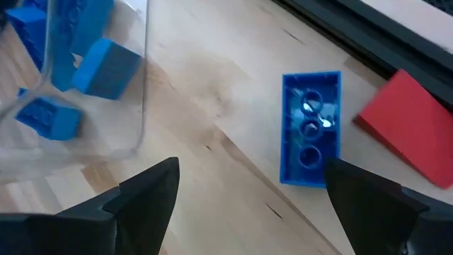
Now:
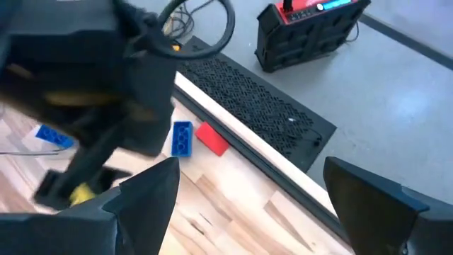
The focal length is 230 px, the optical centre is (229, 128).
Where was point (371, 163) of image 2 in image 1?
out of view
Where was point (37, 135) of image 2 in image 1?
[18, 116]
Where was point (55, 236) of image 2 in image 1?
on the gripper
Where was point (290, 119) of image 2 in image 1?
out of view
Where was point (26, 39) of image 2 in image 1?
moved
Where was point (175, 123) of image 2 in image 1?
[293, 83]
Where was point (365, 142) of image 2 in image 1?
out of view
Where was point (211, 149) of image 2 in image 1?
[418, 169]
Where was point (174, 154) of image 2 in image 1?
[290, 182]
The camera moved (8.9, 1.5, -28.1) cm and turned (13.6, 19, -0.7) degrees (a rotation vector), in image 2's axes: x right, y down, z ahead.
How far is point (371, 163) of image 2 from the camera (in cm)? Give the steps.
Same point in image 1: out of view, so can't triangulate
Estimated depth ≈ 123.0 cm
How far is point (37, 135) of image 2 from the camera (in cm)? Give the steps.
Same point in image 1: (18, 116)
Lens distortion: small
Corrected for the turn = (18, 116) rotated by (-13.6, -19, 0.7) degrees = (-203, 176)
Disparity in x = -203 − 37 = -240 px
Pixels from centre = -203 − 229 = -432 px
Depth = (focal length × move right − pixels from centre × move ahead) ÷ disparity = (230 × 8.9 − (-432) × (-28.1)) ÷ (-240) = (2047 − 12139.2) ÷ (-240) = -10092.2 ÷ (-240) = 42.1 cm
